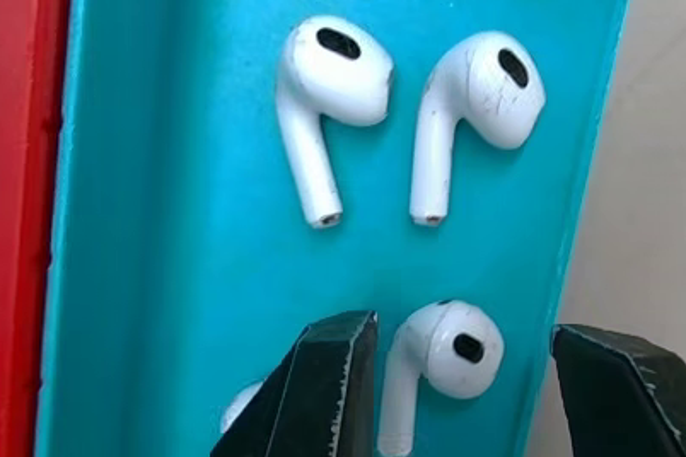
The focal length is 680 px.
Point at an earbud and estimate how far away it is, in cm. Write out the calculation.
Position in the image: (335, 70)
Endpoints: (314, 225), (342, 19)
Size in pixels = √((342 − 314)² + (225 − 19)²) = 208 px
Physical size ≈ 3.5 cm
Distance = focal length × physical size ÷ size in pixels = 680 × 3.5 ÷ 208 = 11.4 cm
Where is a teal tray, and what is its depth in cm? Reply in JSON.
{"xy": [191, 270], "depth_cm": 12.6}
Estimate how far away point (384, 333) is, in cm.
12.7
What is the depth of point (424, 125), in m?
0.119
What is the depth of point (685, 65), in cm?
11.9
